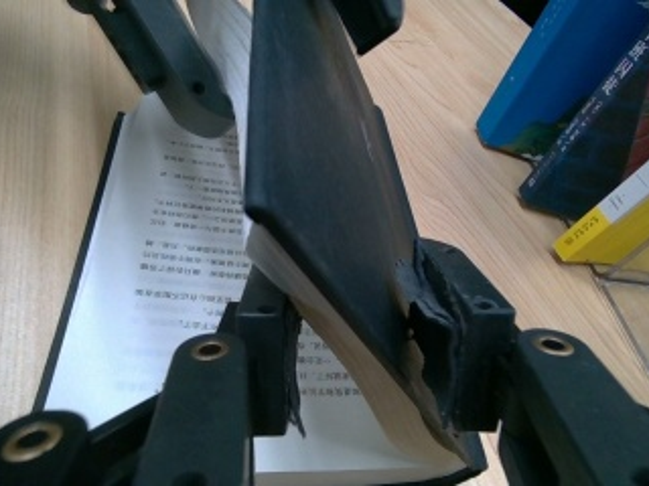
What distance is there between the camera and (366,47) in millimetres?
143

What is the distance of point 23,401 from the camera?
0.509ft

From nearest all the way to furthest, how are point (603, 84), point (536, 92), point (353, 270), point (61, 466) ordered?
point (61, 466) < point (353, 270) < point (603, 84) < point (536, 92)

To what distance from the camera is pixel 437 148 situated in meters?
0.330

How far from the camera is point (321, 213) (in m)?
0.073

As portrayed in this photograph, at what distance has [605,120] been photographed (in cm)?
25.4

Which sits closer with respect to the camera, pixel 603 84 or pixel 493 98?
pixel 603 84

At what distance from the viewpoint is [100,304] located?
185 mm

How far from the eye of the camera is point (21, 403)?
0.508 ft

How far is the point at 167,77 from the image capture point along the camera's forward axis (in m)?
0.103

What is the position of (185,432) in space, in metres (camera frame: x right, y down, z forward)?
(-0.017, 0.023, 0.054)

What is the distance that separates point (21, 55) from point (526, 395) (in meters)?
0.336

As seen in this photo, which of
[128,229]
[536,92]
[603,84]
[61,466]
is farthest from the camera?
[536,92]

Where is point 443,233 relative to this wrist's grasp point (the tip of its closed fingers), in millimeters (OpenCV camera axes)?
(65, -12, 158)

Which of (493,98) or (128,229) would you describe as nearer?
(128,229)

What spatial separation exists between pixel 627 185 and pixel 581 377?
0.710 feet

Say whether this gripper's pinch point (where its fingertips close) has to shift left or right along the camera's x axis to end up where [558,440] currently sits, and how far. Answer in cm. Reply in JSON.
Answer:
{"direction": "right", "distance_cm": 2.2}

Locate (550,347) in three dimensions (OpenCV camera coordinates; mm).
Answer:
(36, 17, 70)

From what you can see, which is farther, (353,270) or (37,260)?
(37,260)

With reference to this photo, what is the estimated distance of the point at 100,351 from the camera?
17.3 centimetres

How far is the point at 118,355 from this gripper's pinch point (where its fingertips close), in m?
0.115

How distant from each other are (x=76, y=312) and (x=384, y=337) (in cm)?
15.3

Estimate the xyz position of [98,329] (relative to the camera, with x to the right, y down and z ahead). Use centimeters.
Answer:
(-9.2, 3.5, 17.8)

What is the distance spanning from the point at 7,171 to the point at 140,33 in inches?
6.43

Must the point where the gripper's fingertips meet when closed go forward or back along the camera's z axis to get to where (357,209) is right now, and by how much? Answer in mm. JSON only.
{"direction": "back", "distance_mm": 22}

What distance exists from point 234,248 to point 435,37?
0.364 meters

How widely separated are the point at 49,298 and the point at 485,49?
1.569 ft
